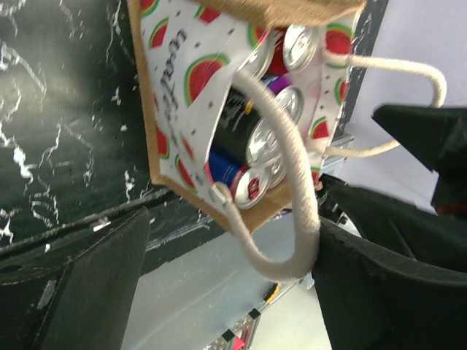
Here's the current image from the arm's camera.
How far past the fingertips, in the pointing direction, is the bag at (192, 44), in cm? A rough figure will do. It's 13 cm.
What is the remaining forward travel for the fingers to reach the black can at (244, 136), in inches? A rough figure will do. Approx. 3 in.
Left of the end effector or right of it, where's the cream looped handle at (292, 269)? Pretty sure it's right.
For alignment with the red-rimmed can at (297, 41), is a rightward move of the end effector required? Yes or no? yes
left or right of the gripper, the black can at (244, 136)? Right, no doubt.
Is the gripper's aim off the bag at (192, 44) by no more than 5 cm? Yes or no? yes
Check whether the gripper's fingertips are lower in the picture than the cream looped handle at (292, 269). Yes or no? No.
